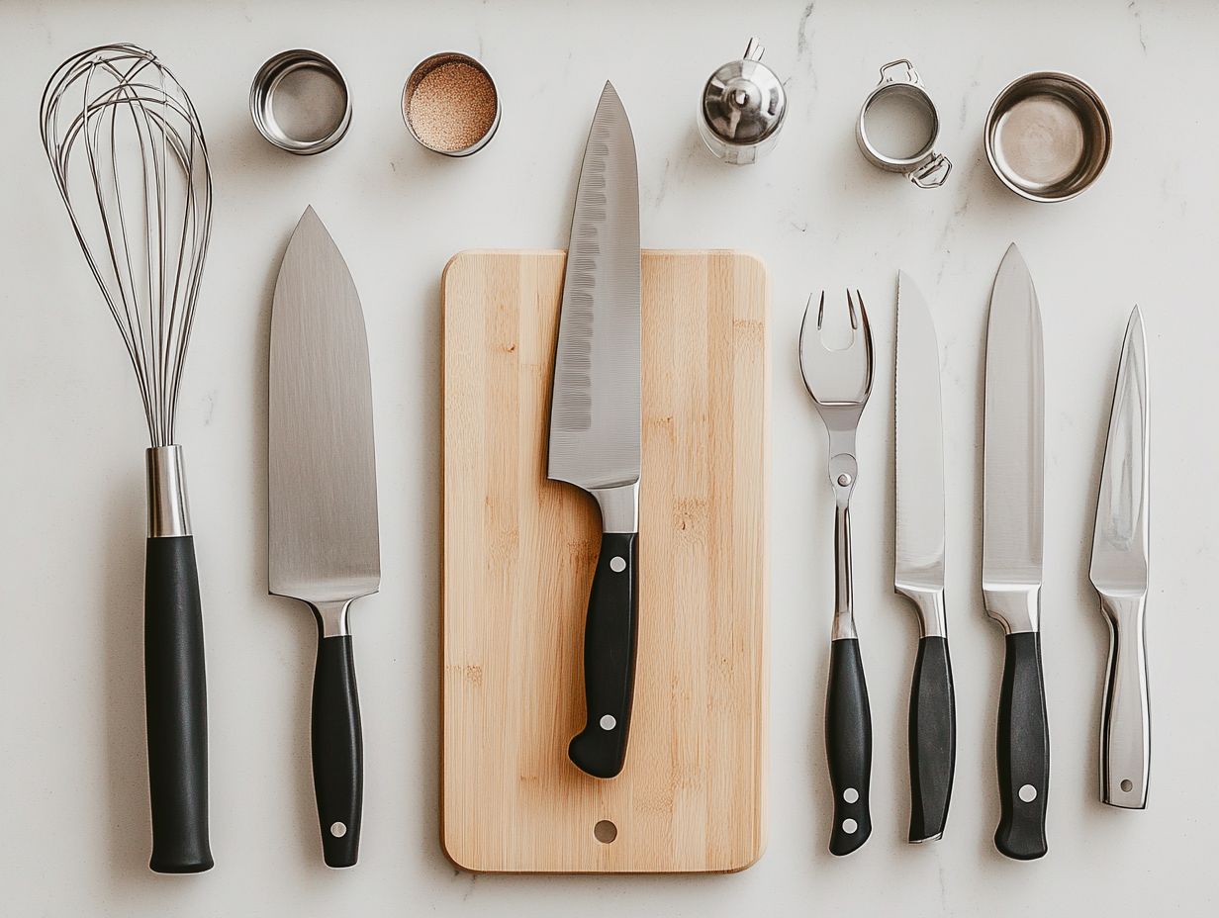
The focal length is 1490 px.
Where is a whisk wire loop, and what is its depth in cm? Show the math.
Position in the image: (136, 205)
Edges: (106, 47), (172, 442)
Size in the image = √((172 - 106)² + (442 - 47)²) = 400 px
Actual size ≈ 18.4 cm
Distance from the camera = focal length × actual size / size in the image = 1490 × 18.4 / 400 = 68.5 cm
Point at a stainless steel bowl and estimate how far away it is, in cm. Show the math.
Position in the image: (1049, 136)
Edges: (1038, 200), (1058, 73)
Size in the image = √((1058 - 1038)² + (200 - 73)²) = 129 px
Actual size ≈ 5.9 cm
Distance from the camera = focal length × actual size / size in the image = 1490 × 5.9 / 129 = 68.1 cm
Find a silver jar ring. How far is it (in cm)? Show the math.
Position in the image: (904, 120)
Edges: (883, 67), (922, 187)
Size in the image = √((922 - 883)² + (187 - 67)²) = 126 px
Actual size ≈ 5.8 cm
Distance from the camera = focal length × actual size / size in the image = 1490 × 5.8 / 126 = 68.6 cm
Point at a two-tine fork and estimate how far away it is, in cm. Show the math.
Position in the image: (849, 686)
Edges: (849, 290), (849, 851)
Size in the image = 851 - 290 = 561 px
Actual size ≈ 25.1 cm
Distance from the camera = focal length × actual size / size in the image = 1490 × 25.1 / 561 = 66.7 cm
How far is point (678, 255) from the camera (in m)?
0.67
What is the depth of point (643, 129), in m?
0.69
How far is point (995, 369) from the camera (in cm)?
68.2
